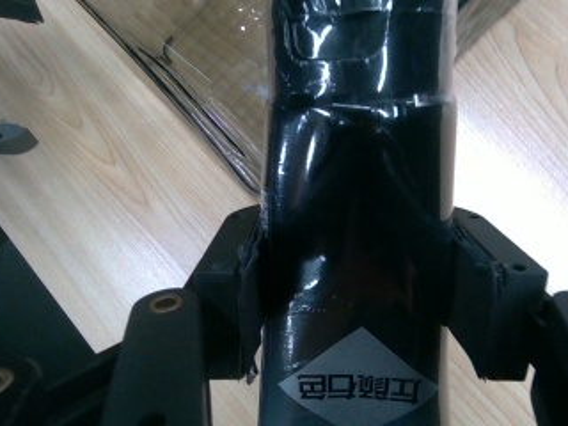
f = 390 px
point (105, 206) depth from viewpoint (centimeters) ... 28
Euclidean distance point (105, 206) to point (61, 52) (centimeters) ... 12
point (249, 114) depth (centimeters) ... 25
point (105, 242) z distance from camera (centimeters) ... 28
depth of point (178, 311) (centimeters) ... 7
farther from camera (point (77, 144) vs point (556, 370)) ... point (77, 144)
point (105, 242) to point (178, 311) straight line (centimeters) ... 24
